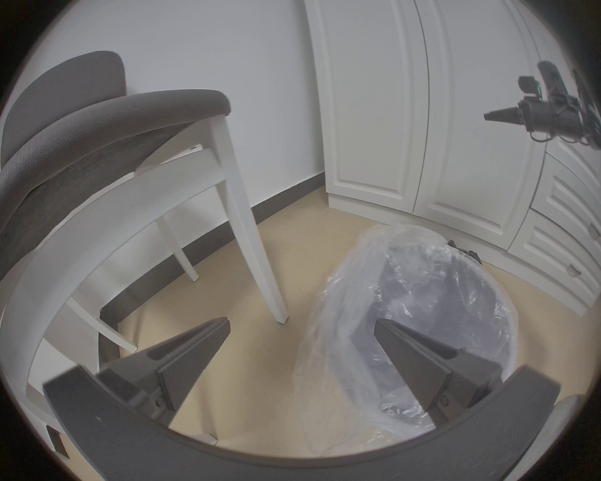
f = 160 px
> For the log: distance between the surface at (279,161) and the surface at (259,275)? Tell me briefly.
Around 71.3cm, point to point.
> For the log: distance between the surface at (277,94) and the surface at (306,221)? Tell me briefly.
Around 64.3cm, point to point.
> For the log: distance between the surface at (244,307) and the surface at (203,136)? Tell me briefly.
Around 41.1cm, point to point.
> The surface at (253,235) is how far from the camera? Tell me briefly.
Looks like 22.1cm.
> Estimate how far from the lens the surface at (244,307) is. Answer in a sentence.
The depth is 42.0cm.
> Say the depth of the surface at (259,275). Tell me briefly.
26.3cm.
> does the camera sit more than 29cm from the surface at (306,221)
yes
